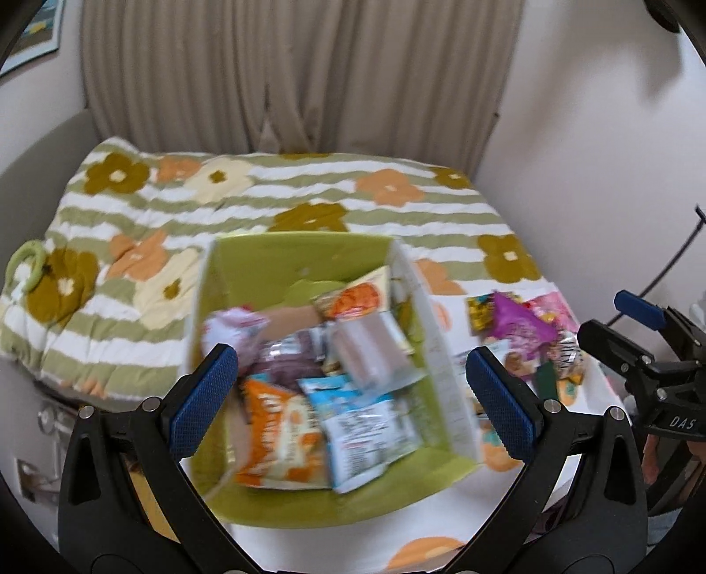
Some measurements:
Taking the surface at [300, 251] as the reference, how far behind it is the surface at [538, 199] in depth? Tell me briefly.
Depth difference is 63.2 cm.
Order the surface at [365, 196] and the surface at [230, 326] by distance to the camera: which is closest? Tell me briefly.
The nearer one is the surface at [230, 326].
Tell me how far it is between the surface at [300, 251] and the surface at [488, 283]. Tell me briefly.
I'd say 67.9 cm.
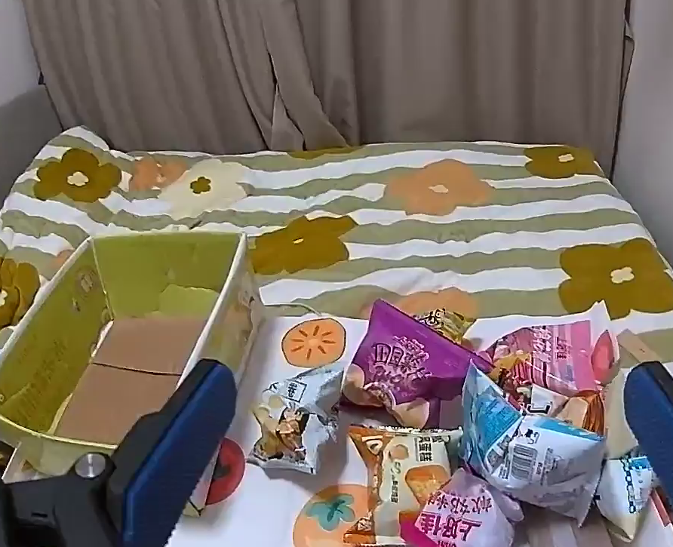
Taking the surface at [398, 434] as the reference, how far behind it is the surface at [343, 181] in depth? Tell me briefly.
Depth difference is 89.7 cm.
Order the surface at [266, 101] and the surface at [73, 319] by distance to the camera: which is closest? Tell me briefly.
The nearer one is the surface at [73, 319].
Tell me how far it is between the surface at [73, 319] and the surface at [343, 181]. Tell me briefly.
I'd say 89.9 cm.
